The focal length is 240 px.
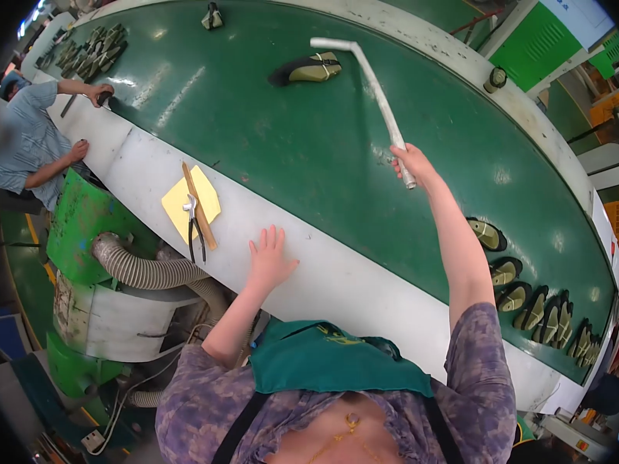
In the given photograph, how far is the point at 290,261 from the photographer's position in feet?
1.757

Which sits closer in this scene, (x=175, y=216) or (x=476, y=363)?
(x=476, y=363)

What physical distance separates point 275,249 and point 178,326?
3.382 ft

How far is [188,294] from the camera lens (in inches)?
40.78

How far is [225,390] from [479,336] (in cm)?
30.9

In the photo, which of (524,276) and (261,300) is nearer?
(261,300)

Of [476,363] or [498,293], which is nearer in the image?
[476,363]

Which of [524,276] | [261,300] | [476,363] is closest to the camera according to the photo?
[476,363]

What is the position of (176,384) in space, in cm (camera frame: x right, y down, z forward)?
(-15.8, 17.6, 20.2)

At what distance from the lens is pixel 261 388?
0.214 meters

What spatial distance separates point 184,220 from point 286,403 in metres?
0.532

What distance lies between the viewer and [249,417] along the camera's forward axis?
17.0cm

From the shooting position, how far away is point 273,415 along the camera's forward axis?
0.177m

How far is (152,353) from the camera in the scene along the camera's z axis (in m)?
0.923

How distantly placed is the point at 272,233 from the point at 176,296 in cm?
72.2

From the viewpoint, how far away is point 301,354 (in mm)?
306

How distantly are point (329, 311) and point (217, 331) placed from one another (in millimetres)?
286

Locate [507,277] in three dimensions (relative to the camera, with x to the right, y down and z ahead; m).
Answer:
(0.587, 0.134, 0.513)

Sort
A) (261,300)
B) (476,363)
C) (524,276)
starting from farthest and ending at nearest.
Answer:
(524,276)
(261,300)
(476,363)

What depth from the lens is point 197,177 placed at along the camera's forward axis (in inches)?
23.47

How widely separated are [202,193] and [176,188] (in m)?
0.091

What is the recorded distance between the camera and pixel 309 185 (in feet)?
2.113

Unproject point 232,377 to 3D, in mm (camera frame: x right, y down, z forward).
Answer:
(-92, 170, 229)
